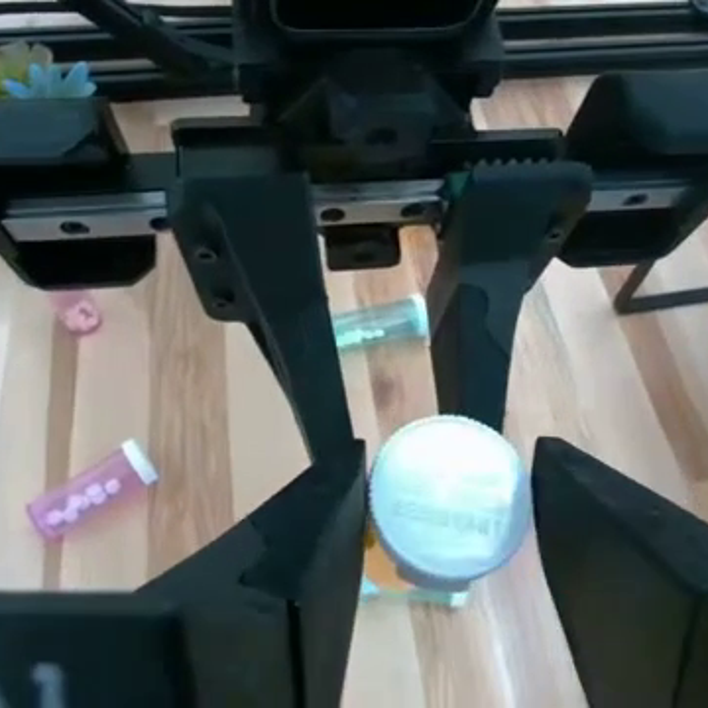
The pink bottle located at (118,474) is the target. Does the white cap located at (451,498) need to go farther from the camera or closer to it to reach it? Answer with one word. farther
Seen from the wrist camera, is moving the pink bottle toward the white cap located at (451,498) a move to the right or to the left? right
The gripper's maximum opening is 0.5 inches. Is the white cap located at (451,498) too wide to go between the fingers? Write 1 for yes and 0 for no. 1
